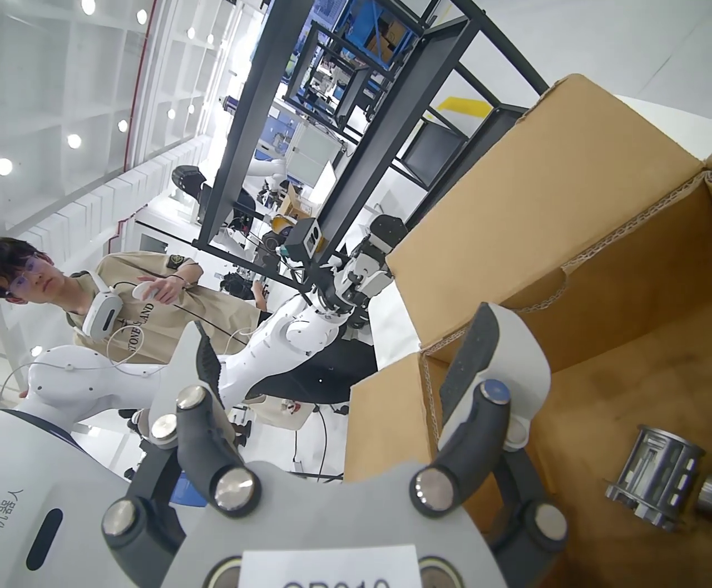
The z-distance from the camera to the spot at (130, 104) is 379 centimeters.
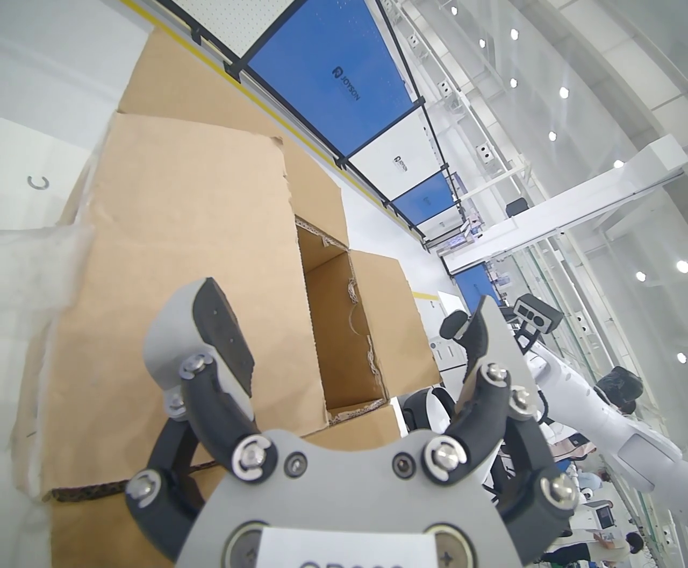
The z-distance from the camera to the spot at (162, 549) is 5 centimeters.
